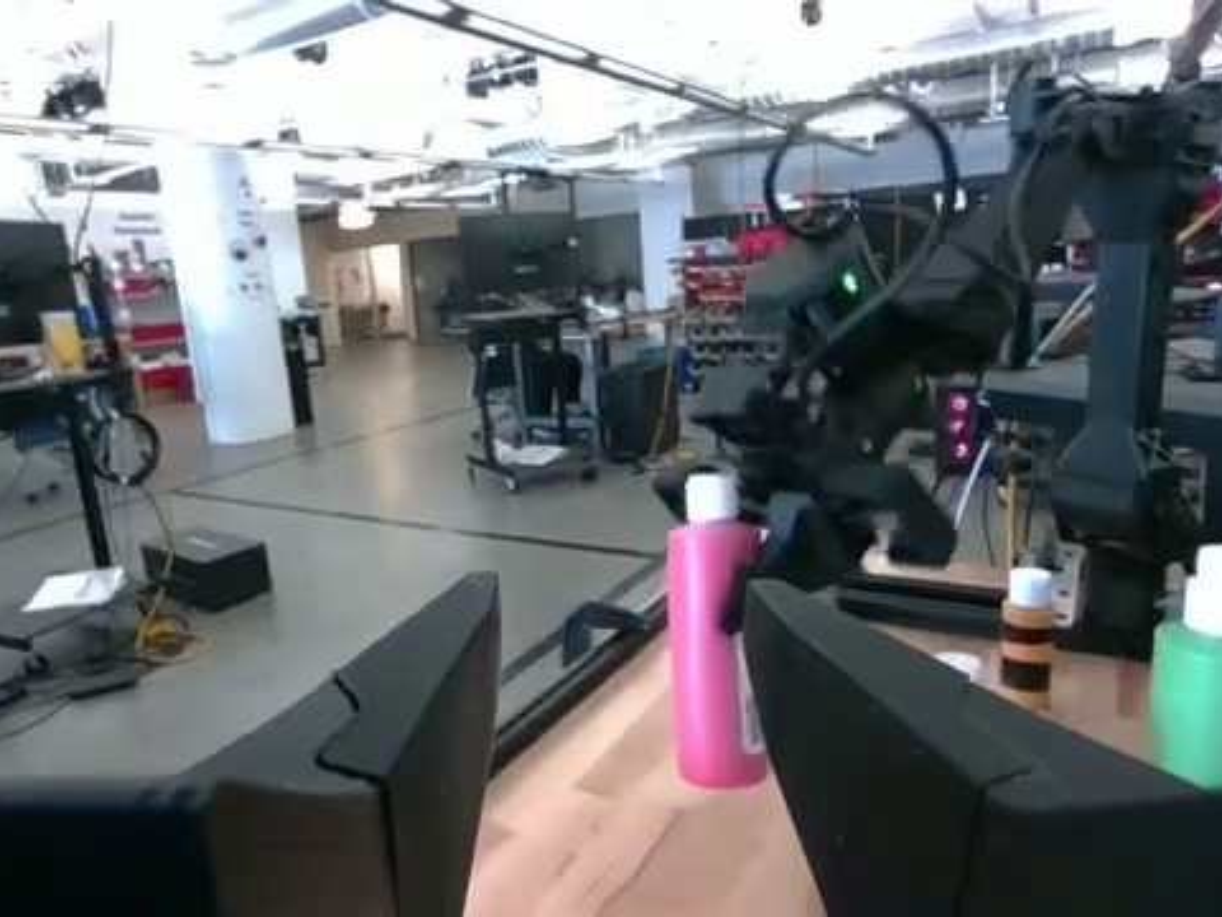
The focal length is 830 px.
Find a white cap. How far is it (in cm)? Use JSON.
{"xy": [1218, 599], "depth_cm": 39.6}
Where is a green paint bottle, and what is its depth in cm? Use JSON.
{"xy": [1218, 663], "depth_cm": 38.2}
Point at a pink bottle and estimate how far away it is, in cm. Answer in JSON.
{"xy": [714, 543], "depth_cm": 40.7}
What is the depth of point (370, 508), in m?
3.81
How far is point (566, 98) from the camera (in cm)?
511.7
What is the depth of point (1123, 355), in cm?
59.9
